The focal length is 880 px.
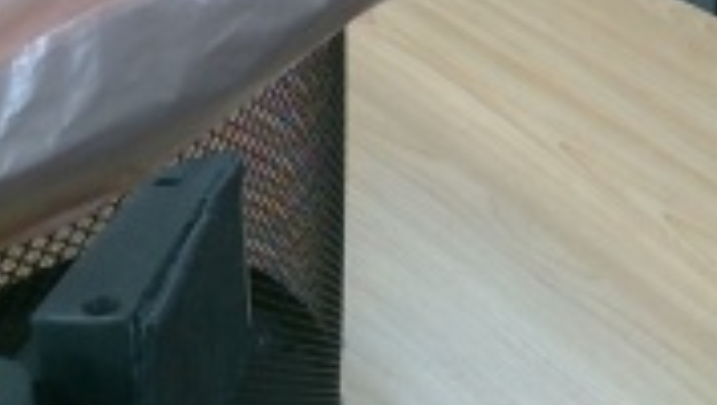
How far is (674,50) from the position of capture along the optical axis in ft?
1.865

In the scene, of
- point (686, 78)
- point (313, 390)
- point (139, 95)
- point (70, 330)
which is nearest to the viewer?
point (70, 330)

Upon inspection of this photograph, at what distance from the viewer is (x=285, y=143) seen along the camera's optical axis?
0.249 metres

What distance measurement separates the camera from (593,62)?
0.562m

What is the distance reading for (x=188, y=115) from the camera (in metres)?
0.094

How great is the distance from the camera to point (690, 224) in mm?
459

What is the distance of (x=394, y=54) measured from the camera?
576 millimetres

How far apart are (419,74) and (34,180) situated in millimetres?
474

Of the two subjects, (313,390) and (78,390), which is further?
(313,390)

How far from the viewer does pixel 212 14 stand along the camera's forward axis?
105mm

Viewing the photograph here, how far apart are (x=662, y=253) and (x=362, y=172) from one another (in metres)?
0.168

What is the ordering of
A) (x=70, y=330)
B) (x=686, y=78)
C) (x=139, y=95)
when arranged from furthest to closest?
(x=686, y=78) → (x=139, y=95) → (x=70, y=330)

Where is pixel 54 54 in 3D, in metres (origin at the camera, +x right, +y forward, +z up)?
(-0.033, 0.098, 0.016)

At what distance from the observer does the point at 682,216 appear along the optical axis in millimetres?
464

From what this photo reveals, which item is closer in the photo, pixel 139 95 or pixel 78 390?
pixel 78 390

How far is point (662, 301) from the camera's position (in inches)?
16.74

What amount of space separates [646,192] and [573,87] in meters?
0.098

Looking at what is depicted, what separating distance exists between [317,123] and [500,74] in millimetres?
320

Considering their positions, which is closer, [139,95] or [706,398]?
[139,95]

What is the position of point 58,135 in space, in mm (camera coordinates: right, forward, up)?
(-33, 98, 7)

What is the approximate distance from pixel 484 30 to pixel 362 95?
0.107 m

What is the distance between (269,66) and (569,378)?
1.053ft

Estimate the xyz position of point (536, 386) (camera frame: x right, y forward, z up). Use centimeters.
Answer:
(8.1, 39.7, -8.2)
